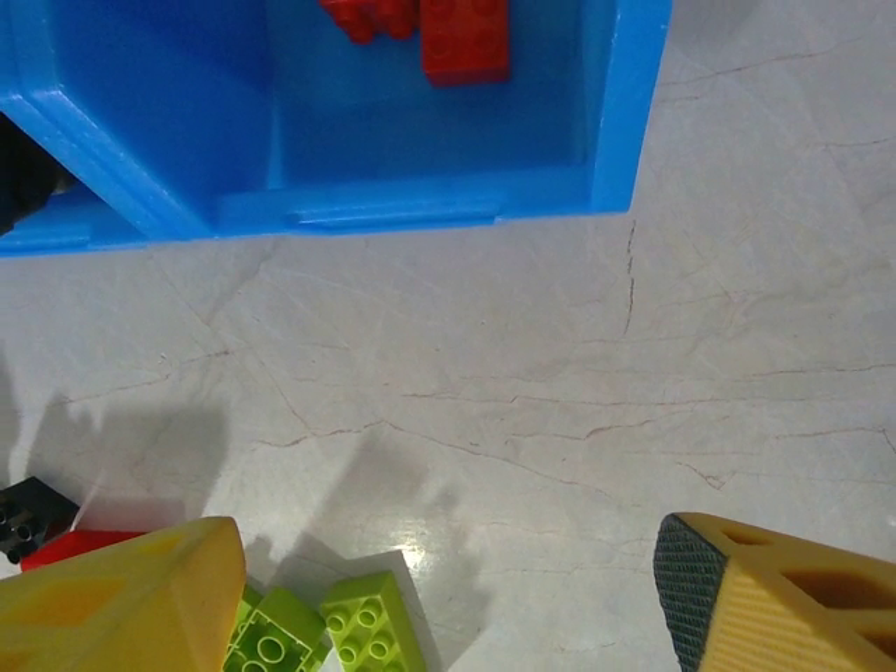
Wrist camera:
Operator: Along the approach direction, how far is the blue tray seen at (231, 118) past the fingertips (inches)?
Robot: approximately 6.0 in
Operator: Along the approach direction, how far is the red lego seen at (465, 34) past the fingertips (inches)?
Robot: approximately 6.2 in
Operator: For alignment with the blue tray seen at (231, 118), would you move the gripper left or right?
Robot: left
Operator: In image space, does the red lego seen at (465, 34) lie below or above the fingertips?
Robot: above
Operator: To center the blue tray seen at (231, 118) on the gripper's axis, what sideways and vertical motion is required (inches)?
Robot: 3.2 in to the left, 2.2 in up
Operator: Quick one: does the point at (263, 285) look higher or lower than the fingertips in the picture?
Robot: higher
